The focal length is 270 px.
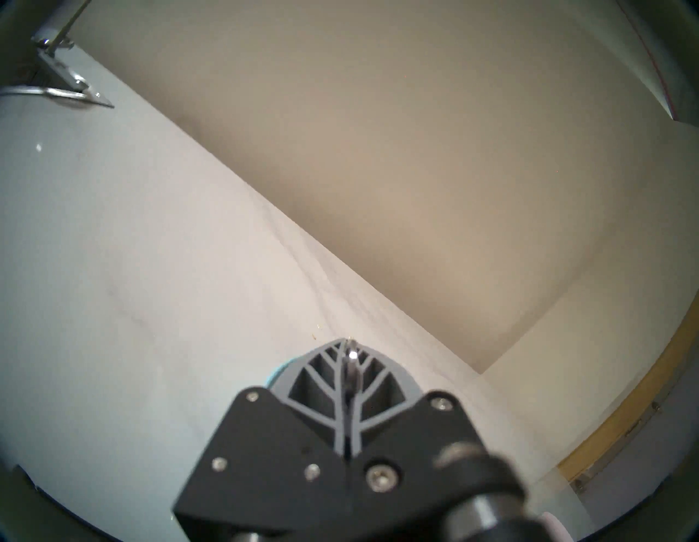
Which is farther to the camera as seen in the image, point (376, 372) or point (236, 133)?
point (236, 133)

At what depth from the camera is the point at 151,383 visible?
0.471 ft

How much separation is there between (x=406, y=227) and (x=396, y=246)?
8.0cm

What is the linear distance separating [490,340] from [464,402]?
2.715 feet

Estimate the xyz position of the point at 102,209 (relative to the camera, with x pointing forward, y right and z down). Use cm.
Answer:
(22.0, -24.3, -6.2)

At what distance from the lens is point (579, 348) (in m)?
1.046

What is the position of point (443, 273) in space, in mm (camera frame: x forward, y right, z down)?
(1112, 406, 6)

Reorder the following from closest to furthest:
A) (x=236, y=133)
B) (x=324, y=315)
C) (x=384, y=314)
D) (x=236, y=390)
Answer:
1. (x=236, y=390)
2. (x=324, y=315)
3. (x=384, y=314)
4. (x=236, y=133)

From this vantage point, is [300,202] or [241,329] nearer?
[241,329]

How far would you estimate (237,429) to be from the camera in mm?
62

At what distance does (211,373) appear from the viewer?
18.5 cm

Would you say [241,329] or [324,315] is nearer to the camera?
[241,329]

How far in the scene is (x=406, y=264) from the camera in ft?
3.527

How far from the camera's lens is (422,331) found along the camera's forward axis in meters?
0.937

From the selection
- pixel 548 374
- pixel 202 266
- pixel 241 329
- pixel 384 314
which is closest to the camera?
pixel 241 329

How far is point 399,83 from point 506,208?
637 millimetres

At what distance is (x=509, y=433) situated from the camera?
0.685 metres

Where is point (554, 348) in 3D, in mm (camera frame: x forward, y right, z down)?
(1155, 994, 368)

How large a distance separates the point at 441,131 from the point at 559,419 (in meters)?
1.256

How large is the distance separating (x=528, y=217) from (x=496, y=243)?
0.181 meters

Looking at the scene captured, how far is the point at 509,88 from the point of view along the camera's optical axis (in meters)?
0.846

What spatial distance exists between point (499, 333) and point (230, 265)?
4.469 feet

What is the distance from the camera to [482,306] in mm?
1206
